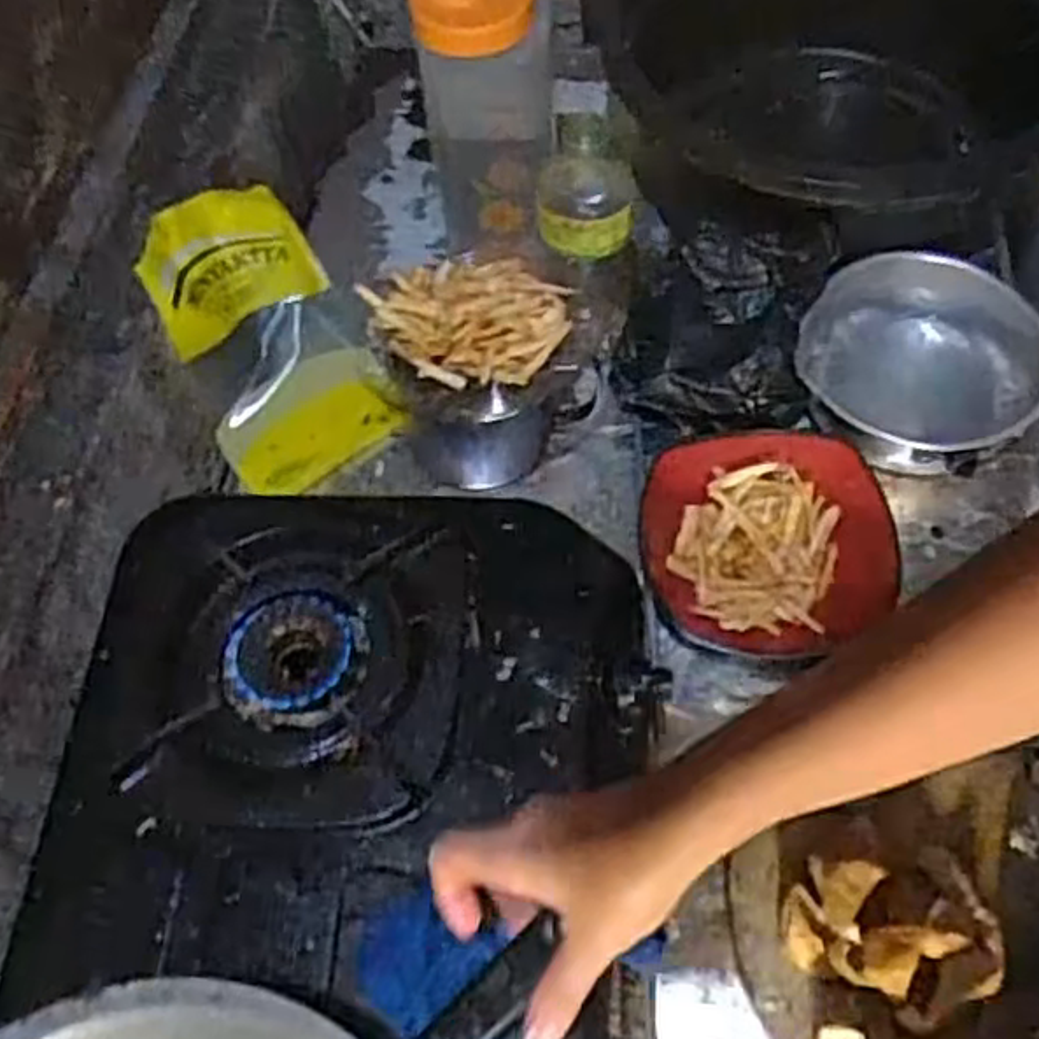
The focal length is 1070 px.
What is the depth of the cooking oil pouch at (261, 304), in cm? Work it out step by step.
Edges: (189, 197), (331, 479)
True span ≈ 26.7 cm
Span in pixels = √((331 - 189)² + (479 - 197)²) = 316 px
Distance = focal length × true span / span in pixels = 1070 × 26.7 / 316 = 90.4 cm
